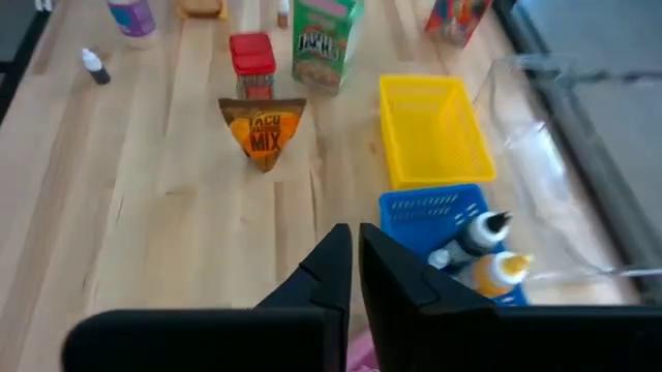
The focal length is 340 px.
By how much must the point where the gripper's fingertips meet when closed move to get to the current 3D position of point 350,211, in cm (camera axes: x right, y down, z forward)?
(1.5, 1.2, 28.1)

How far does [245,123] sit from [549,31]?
2.299 metres

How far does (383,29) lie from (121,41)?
0.396m

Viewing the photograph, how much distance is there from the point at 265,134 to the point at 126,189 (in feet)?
0.550

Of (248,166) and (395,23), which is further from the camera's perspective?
(395,23)

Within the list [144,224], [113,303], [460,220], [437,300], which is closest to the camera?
[437,300]

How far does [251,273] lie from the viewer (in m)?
0.345

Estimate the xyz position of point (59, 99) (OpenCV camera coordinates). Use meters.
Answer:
(-0.337, -0.107, 0.418)

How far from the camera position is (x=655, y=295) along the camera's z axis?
0.362 meters

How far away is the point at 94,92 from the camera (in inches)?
16.93

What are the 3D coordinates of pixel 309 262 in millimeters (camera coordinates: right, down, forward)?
(-4, 18, 77)

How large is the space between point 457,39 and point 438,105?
16.4 cm

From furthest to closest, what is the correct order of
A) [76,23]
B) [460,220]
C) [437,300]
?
1. [76,23]
2. [460,220]
3. [437,300]

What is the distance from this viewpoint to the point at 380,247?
8.7cm

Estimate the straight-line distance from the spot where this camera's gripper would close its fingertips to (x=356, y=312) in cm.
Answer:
25.3

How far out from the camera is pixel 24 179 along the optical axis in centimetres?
36.4

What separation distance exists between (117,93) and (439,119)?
427 mm

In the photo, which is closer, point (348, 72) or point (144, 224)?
point (144, 224)

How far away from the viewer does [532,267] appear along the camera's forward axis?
0.381m

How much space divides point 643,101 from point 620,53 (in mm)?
588

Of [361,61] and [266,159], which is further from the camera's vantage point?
[361,61]

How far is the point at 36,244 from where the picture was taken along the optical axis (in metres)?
0.334

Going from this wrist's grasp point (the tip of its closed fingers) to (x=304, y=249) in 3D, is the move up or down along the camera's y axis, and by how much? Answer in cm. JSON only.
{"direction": "down", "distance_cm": 5.1}

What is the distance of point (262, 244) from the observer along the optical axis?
36.1cm

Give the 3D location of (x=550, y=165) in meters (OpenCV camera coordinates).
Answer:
(0.302, -0.026, 0.454)

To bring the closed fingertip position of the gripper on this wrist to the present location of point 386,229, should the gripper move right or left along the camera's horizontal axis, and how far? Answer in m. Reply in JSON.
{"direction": "right", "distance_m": 0.047}

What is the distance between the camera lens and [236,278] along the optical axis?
0.341m
